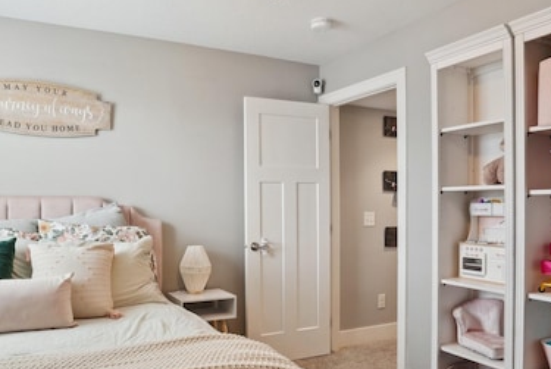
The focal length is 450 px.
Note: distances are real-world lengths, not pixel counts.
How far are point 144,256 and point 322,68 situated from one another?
7.89 feet

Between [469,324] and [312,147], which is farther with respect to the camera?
[312,147]

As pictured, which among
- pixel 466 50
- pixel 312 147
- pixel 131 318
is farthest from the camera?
pixel 312 147

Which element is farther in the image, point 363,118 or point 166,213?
point 363,118

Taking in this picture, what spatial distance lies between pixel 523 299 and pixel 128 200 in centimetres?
245

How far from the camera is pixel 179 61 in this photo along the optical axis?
11.2 ft

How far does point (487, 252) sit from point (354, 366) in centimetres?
156

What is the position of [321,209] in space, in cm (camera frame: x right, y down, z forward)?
(37, 22, 378)

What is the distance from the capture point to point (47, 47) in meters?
2.96

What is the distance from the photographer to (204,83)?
3509 mm

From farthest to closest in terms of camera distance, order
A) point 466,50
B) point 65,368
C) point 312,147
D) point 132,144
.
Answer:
point 312,147
point 132,144
point 466,50
point 65,368

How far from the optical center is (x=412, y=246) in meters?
3.12

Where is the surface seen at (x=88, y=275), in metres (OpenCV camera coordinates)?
(-0.91, 0.44, 2.06)

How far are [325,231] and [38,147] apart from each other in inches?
89.7

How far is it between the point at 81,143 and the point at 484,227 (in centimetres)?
259

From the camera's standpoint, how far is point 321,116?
3848 millimetres

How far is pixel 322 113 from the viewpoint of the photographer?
12.6 ft

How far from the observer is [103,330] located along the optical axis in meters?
1.79

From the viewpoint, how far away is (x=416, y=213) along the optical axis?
310cm

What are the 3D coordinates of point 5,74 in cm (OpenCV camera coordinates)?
(-175, -71, 281)

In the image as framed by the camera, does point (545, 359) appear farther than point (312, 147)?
No

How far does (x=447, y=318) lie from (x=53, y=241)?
2231 millimetres

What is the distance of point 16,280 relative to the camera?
1.89 metres
